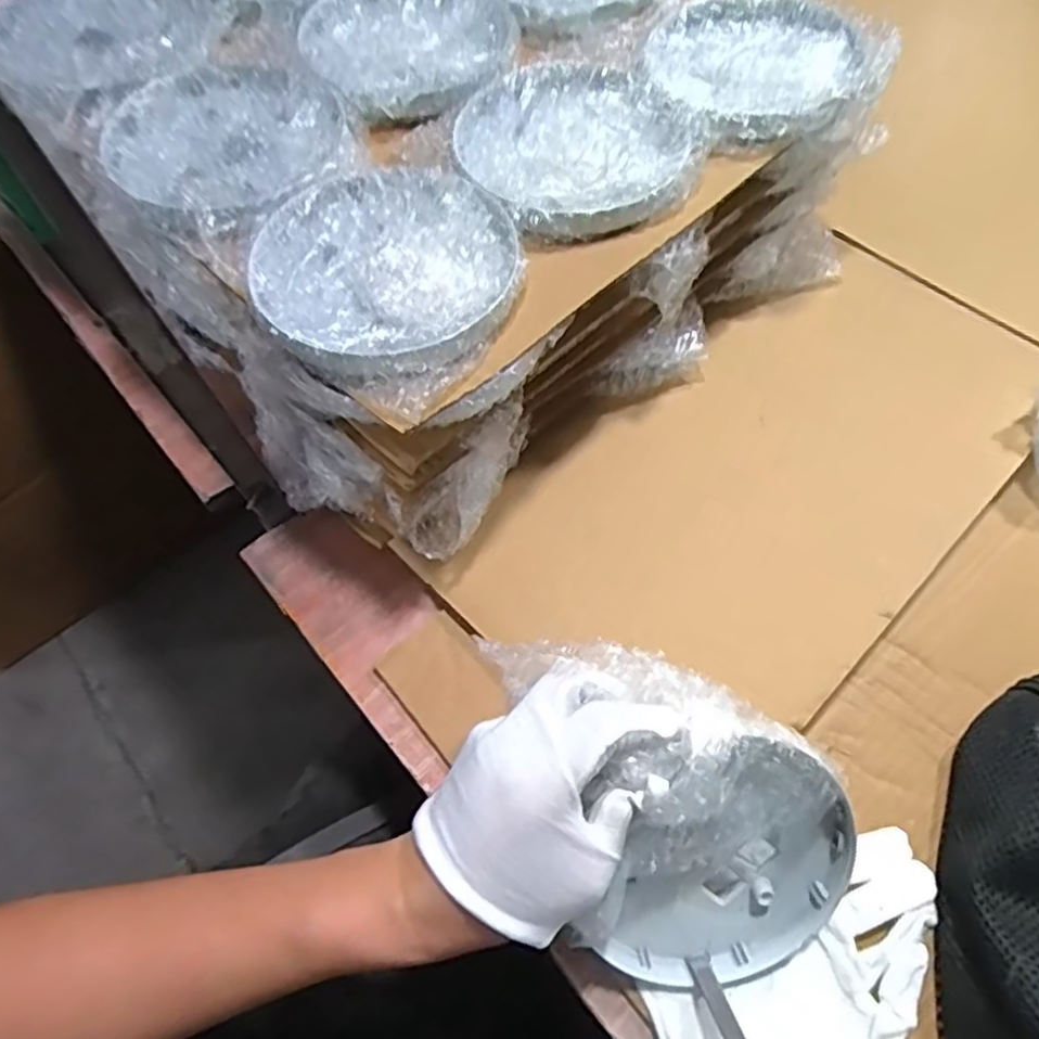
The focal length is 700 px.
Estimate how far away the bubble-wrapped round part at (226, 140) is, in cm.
41.0
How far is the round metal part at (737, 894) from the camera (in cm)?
32.5
